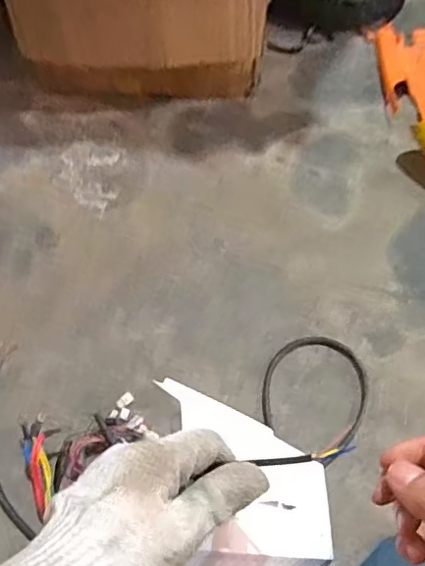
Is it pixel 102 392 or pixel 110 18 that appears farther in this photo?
pixel 110 18

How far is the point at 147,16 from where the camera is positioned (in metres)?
1.121

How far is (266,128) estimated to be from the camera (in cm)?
130.0

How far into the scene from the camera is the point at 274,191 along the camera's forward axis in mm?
1219

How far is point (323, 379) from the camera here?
1.032 meters

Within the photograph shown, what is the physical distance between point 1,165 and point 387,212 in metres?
0.770

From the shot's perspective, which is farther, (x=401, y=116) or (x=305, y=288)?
(x=401, y=116)

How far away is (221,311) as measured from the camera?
43.57 inches

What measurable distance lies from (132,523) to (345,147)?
112.0 cm

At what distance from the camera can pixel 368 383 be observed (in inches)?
40.36

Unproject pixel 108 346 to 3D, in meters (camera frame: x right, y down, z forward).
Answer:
(-0.185, 0.121, 1.062)

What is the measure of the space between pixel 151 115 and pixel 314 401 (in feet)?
2.256

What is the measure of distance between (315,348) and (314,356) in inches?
0.60

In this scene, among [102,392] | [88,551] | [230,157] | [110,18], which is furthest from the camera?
[230,157]

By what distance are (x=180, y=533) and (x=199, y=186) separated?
0.989m

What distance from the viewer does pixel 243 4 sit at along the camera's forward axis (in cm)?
111.9

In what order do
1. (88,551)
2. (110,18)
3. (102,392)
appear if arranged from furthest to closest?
(110,18) → (102,392) → (88,551)

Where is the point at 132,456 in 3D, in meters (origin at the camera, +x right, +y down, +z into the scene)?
(-0.043, 0.095, 0.306)

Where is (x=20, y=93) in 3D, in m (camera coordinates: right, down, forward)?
(-0.388, -0.367, 1.347)

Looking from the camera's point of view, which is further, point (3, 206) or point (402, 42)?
point (402, 42)

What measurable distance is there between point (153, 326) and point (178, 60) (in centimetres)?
47.7

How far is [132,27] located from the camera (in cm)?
113.7

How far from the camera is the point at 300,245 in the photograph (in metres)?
1.164
